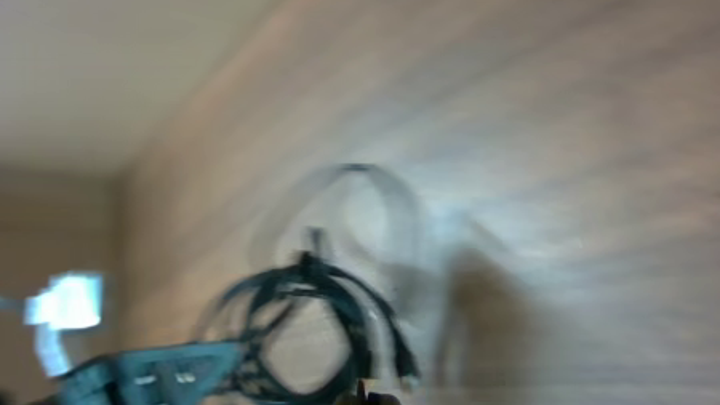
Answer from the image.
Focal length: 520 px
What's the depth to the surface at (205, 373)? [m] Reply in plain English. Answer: The surface at (205, 373) has a depth from the camera of 0.351 m.
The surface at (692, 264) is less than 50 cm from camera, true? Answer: Yes.
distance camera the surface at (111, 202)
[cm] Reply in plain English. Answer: The surface at (111, 202) lies at roughly 107.8 cm from the camera.
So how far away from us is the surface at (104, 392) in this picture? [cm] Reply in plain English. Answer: Relative to the camera, the surface at (104, 392) sits at a depth of 31.6 cm.
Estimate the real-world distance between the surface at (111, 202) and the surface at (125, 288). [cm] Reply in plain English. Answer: The Euclidean distance from the surface at (111, 202) to the surface at (125, 288) measures 19.3 cm.
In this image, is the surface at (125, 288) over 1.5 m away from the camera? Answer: No.
